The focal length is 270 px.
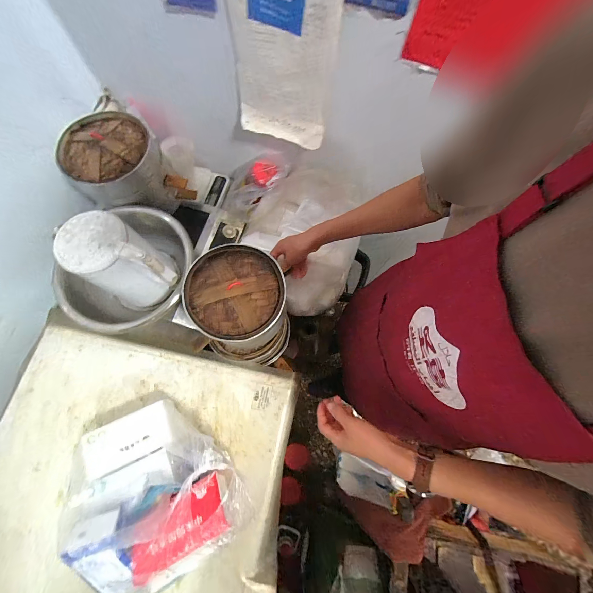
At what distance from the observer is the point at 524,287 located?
9.03 inches

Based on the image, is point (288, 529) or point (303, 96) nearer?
point (303, 96)

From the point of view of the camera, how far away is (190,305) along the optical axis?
551mm

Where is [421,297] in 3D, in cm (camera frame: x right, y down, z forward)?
(17.3, 0.1, 37.3)

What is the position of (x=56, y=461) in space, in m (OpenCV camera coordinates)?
(-0.526, 0.360, 0.587)

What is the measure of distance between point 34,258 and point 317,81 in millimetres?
837

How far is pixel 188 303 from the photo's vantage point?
1.813 ft

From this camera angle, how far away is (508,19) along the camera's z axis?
0.399 meters

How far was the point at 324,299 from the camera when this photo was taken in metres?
0.758

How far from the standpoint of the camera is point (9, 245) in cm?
68.1

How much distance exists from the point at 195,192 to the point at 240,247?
0.295 meters

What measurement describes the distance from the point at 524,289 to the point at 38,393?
3.064 feet

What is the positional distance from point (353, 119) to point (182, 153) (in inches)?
20.38

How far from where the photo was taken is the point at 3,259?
2.200 feet

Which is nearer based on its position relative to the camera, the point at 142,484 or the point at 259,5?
the point at 259,5

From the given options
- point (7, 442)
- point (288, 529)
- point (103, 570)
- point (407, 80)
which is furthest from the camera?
point (288, 529)

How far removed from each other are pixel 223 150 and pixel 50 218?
522 mm

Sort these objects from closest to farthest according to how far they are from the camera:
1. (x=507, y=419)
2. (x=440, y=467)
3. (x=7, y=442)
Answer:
(x=507, y=419) → (x=440, y=467) → (x=7, y=442)

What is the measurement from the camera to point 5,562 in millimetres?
532

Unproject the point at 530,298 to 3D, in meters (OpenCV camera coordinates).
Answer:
(0.198, 0.001, 0.226)

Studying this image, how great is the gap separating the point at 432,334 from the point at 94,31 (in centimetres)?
89.7

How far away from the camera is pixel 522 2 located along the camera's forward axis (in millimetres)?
382

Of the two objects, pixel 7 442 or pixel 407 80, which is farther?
pixel 7 442
